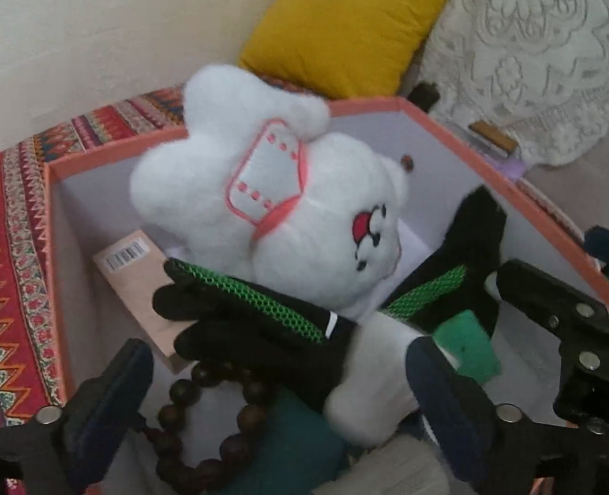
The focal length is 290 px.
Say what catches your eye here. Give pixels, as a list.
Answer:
- orange-rimmed box (61, 254)
- white plush toy (281, 216)

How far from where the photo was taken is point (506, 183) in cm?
22.8

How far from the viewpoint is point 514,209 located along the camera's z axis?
0.748ft

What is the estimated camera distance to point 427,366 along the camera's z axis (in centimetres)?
8.8

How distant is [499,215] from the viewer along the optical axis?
0.771 ft
